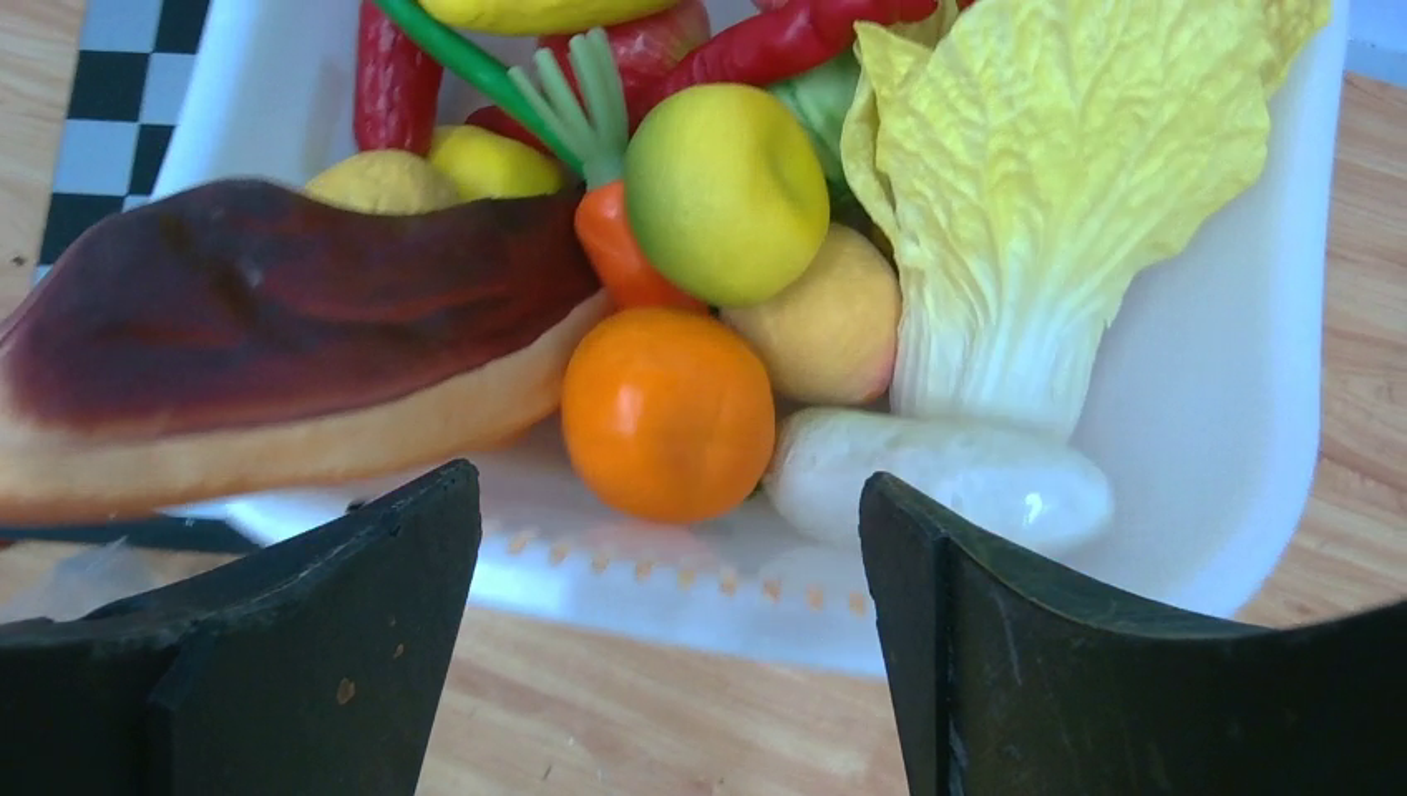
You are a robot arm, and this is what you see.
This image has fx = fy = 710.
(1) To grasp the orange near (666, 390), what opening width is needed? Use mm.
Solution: 75
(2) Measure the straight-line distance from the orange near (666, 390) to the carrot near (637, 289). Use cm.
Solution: 4.9
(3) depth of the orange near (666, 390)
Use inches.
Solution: 9.3
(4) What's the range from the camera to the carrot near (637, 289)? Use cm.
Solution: 26.5
